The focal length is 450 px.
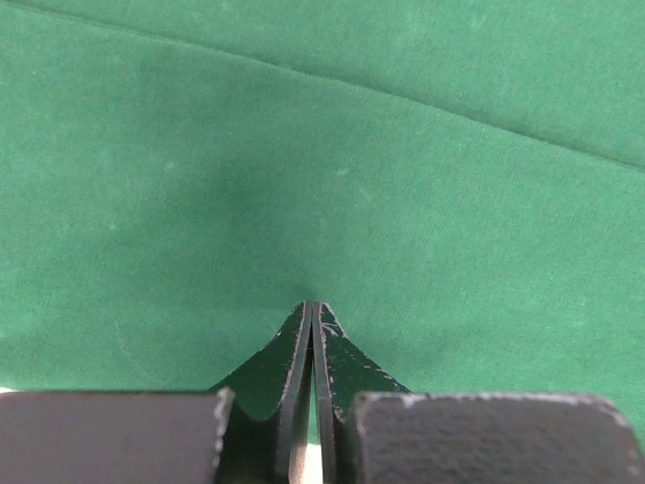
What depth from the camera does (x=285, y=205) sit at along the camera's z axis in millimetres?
155

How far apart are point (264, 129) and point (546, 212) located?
10.2cm

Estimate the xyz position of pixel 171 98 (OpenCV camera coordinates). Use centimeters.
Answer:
(-5.1, -4.8, 14.8)

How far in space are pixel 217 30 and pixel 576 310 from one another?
0.16m

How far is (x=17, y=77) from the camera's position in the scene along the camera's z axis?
14.7cm

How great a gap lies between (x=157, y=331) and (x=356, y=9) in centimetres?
13.0

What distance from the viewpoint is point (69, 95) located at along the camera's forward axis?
0.486 ft

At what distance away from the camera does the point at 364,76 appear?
149mm

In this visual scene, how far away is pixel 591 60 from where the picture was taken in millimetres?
149

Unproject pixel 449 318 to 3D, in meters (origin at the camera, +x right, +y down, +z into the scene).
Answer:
(0.045, 0.028, 0.158)

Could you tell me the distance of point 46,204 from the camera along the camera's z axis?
0.15m

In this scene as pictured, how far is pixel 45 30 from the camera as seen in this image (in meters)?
0.14

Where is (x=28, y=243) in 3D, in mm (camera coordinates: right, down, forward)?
(-104, 1, 152)

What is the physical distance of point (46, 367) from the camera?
0.16 metres

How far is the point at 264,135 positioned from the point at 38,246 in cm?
8.8

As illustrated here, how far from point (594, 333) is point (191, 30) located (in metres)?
0.18

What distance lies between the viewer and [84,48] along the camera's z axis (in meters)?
0.15

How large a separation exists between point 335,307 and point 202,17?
0.350 feet
